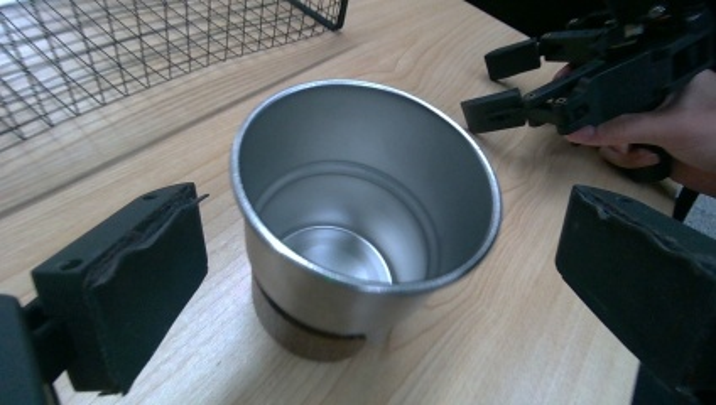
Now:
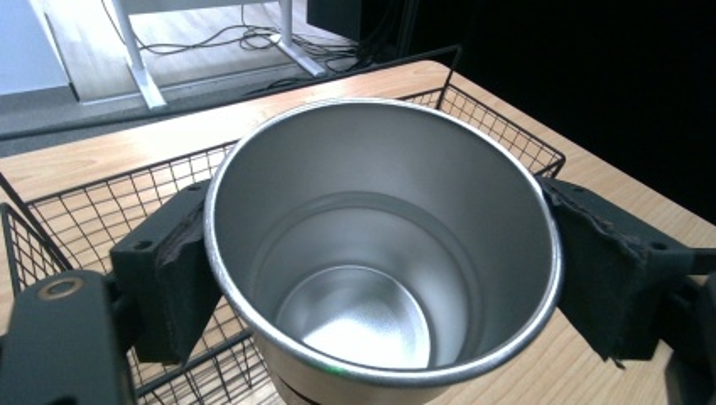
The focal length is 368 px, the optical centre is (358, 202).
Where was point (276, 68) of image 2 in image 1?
out of view
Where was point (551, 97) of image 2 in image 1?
out of view
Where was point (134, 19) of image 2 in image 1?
out of view
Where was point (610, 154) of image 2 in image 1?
hidden
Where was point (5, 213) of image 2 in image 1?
out of view
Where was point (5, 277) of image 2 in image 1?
out of view
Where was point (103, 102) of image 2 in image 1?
out of view
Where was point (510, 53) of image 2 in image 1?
out of view
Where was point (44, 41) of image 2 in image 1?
out of view
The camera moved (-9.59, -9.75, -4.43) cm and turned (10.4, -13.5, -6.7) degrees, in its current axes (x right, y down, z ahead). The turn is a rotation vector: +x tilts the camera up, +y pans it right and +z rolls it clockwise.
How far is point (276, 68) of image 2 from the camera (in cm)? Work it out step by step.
Same point in image 1: out of view, so can't triangulate
Depth by eye ≈ 183.3 cm
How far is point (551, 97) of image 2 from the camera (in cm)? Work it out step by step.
Same point in image 1: out of view, so can't triangulate
Depth by eye ≈ 118.2 cm
